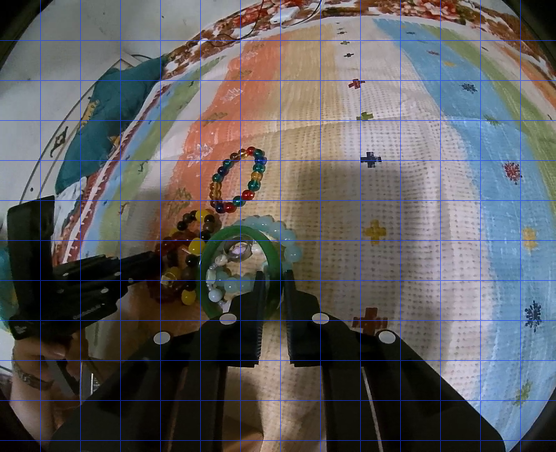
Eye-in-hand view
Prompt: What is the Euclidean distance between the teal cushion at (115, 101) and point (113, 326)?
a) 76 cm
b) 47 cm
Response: a

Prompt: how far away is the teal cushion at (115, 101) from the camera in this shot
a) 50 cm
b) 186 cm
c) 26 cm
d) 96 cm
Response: a

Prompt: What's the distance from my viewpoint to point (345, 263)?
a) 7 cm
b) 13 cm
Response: b

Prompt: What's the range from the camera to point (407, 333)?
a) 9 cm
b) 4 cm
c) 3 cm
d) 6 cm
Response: a

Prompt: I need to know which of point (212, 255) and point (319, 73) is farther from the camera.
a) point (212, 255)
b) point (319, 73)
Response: b

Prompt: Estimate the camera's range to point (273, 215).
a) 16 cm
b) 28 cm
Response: a

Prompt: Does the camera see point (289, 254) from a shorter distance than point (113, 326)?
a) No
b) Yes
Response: b

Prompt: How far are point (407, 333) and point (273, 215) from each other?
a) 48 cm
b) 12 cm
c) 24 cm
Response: b

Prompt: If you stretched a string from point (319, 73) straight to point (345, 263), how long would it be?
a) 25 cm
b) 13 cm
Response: a

